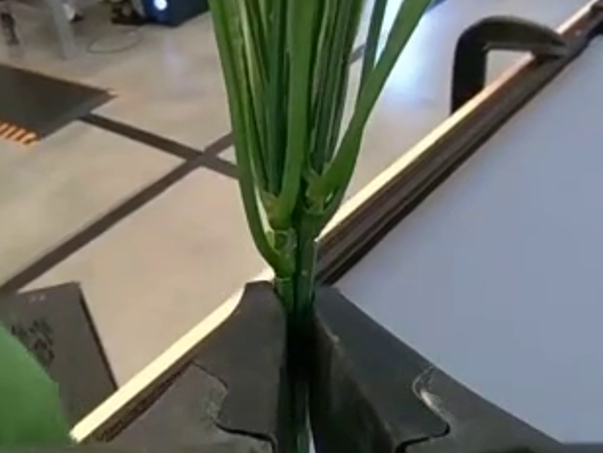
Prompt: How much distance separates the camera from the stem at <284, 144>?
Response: 0.10 m

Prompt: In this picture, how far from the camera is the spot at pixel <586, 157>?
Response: 0.49 m

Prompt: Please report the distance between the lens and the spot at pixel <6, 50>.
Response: 3.24 m

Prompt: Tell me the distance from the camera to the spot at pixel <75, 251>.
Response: 1.81 m

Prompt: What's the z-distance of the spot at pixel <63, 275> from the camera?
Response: 1.73 m

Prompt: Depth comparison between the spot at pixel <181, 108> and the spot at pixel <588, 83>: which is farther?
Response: the spot at pixel <181, 108>

